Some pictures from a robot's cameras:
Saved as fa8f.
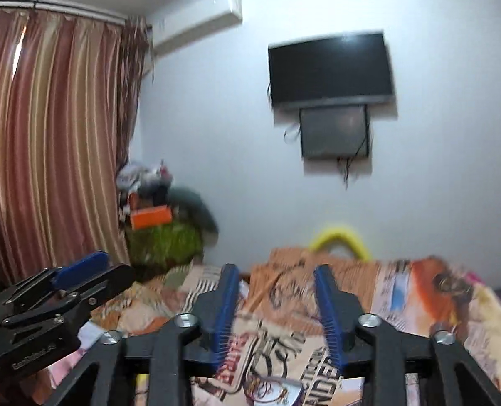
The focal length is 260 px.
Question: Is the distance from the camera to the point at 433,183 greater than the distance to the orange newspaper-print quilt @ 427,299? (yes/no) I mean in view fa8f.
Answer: yes

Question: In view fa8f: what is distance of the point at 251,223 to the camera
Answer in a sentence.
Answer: From where the picture was taken, the point at 251,223 is about 5.9 feet away.

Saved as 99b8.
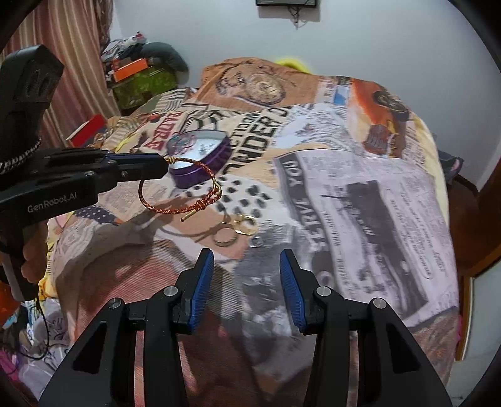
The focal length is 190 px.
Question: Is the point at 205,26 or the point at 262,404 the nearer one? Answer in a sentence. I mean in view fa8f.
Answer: In the depth comparison of the point at 205,26 and the point at 262,404, the closer one is the point at 262,404.

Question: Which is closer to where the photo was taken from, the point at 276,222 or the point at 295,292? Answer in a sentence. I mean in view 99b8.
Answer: In the comparison between the point at 276,222 and the point at 295,292, the closer to the camera is the point at 295,292.

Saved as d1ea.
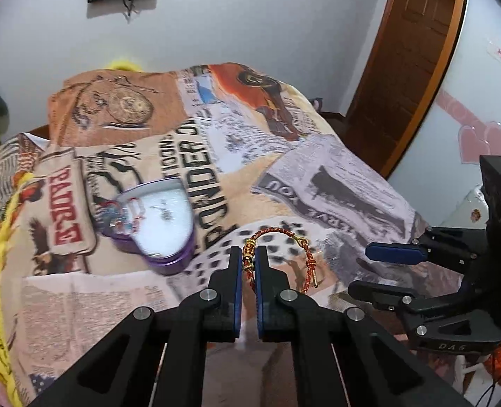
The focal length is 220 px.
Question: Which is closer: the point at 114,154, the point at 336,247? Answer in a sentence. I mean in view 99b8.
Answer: Between the point at 114,154 and the point at 336,247, the one more in the foreground is the point at 114,154.

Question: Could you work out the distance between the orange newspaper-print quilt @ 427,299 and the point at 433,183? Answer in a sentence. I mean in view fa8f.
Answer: Going straight from the orange newspaper-print quilt @ 427,299 to the point at 433,183 covers 2.9 feet.

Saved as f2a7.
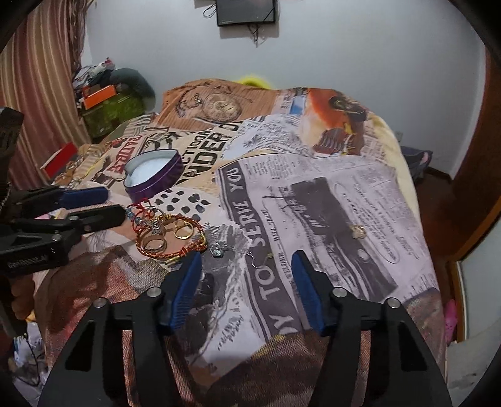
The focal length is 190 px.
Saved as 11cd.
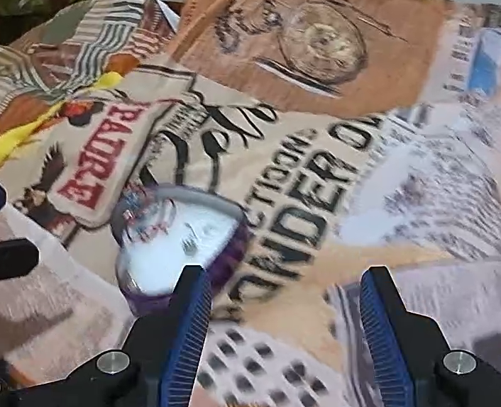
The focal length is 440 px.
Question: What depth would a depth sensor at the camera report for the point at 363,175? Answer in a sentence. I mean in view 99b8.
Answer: The depth of the point at 363,175 is 0.7 feet.

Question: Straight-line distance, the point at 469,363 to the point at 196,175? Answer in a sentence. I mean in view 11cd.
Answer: The estimated distance from the point at 196,175 to the point at 469,363 is 1.0 feet.

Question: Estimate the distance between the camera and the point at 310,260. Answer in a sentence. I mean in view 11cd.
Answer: Relative to the camera, the point at 310,260 sits at a depth of 1.0 feet.

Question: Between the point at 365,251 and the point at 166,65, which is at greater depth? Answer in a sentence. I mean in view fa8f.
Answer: Of the point at 365,251 and the point at 166,65, the more remote from the camera is the point at 166,65.

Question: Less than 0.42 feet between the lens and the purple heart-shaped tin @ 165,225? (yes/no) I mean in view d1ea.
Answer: no

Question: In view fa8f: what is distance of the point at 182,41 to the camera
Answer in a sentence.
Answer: The estimated depth of the point at 182,41 from the camera is 5.9 feet.

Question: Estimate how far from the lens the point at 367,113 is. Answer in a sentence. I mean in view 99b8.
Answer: By my estimate, the point at 367,113 is 1.5 feet from the camera.

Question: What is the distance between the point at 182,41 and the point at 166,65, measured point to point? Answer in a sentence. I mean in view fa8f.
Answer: A string stretched from the point at 182,41 to the point at 166,65 would measure 0.9 feet.

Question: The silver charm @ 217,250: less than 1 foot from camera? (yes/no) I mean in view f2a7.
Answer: yes

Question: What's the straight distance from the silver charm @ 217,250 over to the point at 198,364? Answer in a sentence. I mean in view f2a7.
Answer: The silver charm @ 217,250 and the point at 198,364 are 0.3 feet apart.

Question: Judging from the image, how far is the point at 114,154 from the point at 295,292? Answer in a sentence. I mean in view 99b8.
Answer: A straight line from the point at 114,154 to the point at 295,292 would be 0.5 feet long.

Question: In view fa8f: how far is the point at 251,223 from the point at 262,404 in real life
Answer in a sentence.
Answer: The point at 262,404 and the point at 251,223 sit about 4.9 feet from each other.

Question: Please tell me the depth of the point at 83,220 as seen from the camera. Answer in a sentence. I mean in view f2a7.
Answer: Looking through the camera, the point at 83,220 is about 0.3 feet away.

